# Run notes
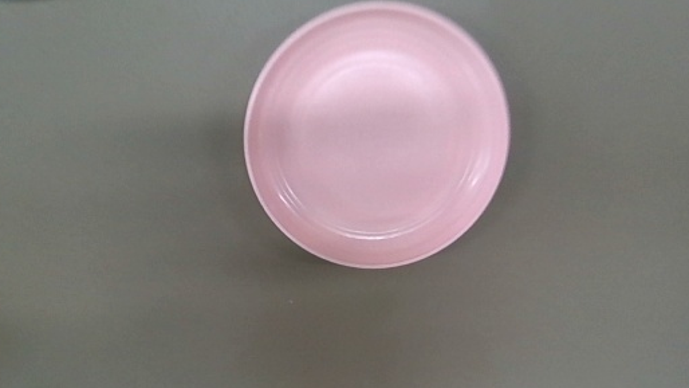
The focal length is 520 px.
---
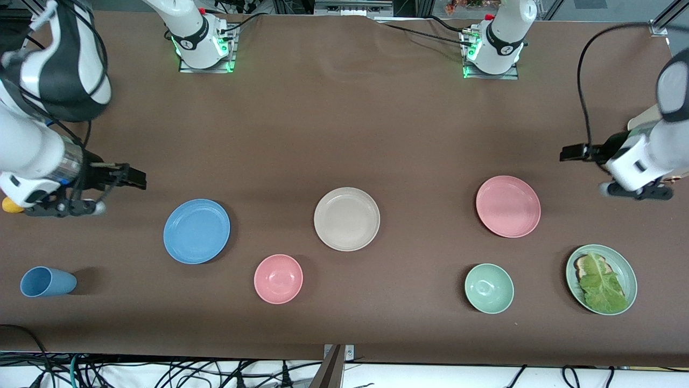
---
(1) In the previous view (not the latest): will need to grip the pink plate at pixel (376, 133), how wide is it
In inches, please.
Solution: 7.8
